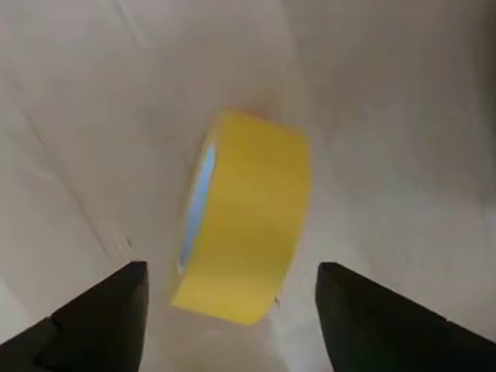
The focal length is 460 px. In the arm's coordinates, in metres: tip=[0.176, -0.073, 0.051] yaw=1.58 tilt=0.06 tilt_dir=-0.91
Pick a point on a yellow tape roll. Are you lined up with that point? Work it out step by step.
Yellow tape roll: at (241, 219)
Going straight down, the gripper lands at: (230, 276)
Error right in the image ≈ 0.002 m
Error up in the image ≈ 0.015 m
Image right, in the arm's axes = (cos(yaw), sin(yaw)) = (cos(1.58), sin(1.58)) = (-0.009, 1.000)
Image up, in the arm's axes = (-sin(yaw), cos(yaw)) = (-1.000, -0.009)
Move = error right × image right + error up × image up = 0.002 × (-0.009, 1.000) + 0.015 × (-1.000, -0.009) = (-0.015, 0.002) m
Goal = tip + move = (0.176, -0.073) + (-0.015, 0.002) = (0.161, -0.071) m
Distance to move = √((-0.015)² + 0.002²) = 0.015 m
Lined up (within 0.02 m)? 0.015 < 0.02, so yes
